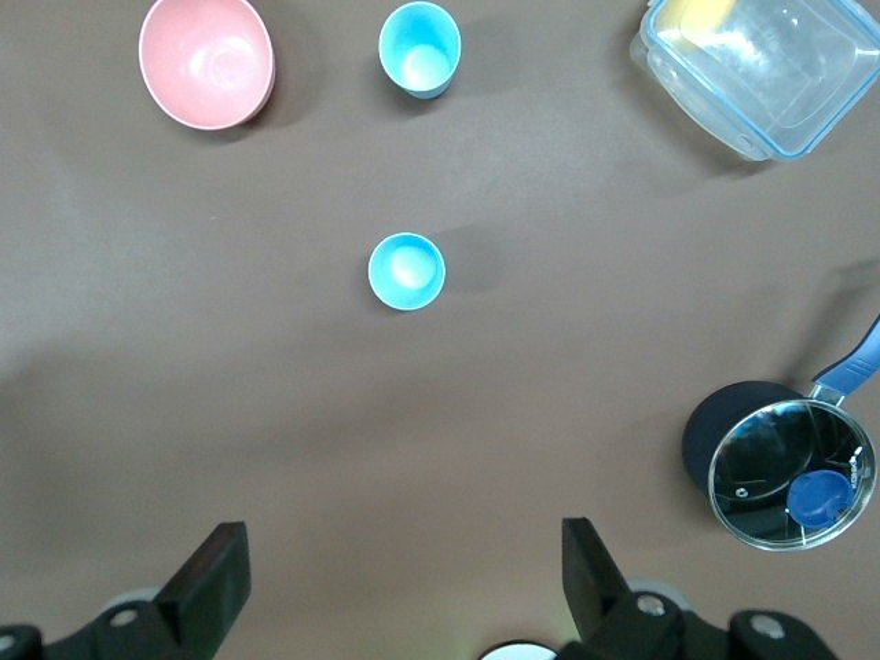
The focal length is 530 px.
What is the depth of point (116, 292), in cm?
63.0
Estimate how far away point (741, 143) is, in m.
0.52
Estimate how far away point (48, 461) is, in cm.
67.9
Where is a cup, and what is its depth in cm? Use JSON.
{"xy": [420, 37], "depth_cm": 54.9}
